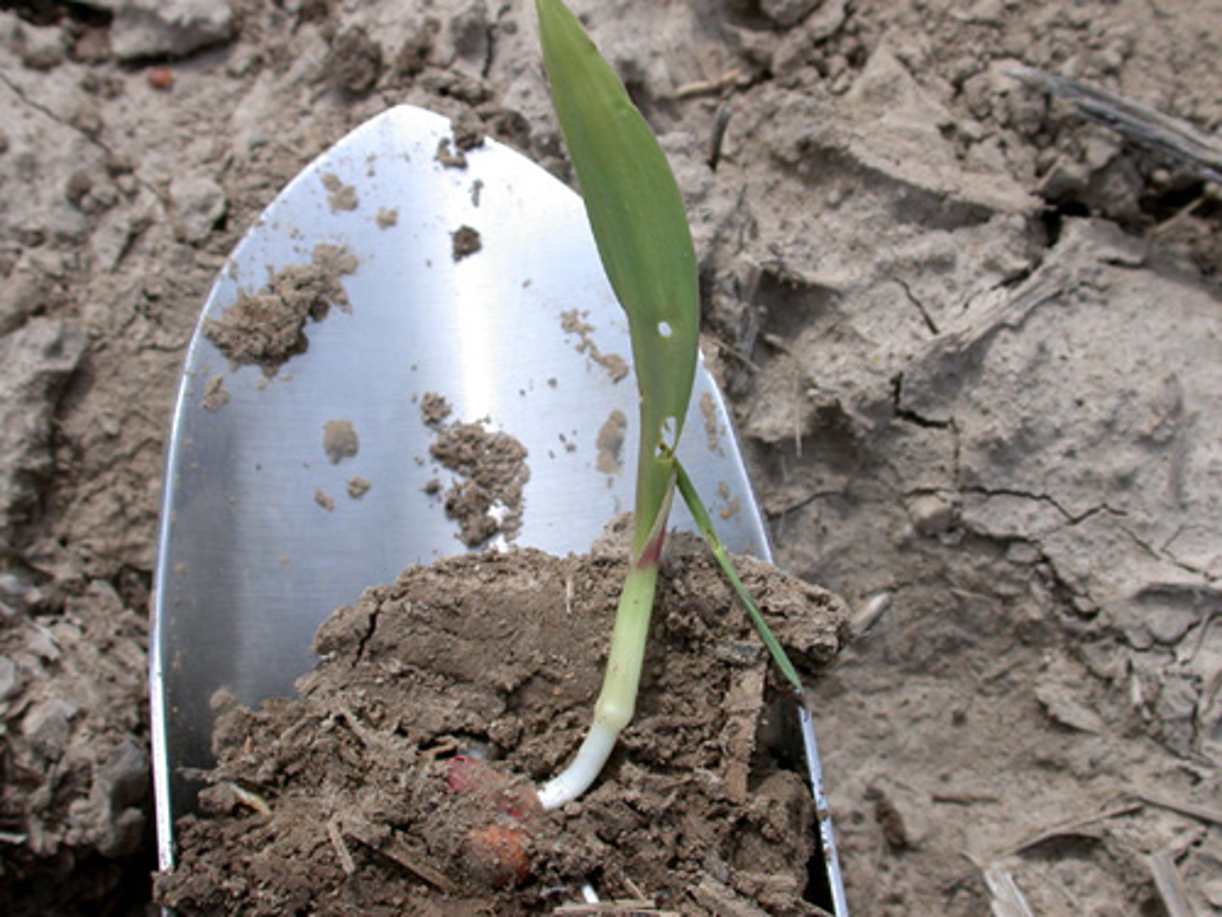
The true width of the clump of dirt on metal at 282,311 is one centimetre.
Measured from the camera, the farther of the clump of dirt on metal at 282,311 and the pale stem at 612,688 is the clump of dirt on metal.
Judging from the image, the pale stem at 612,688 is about three centimetres long.
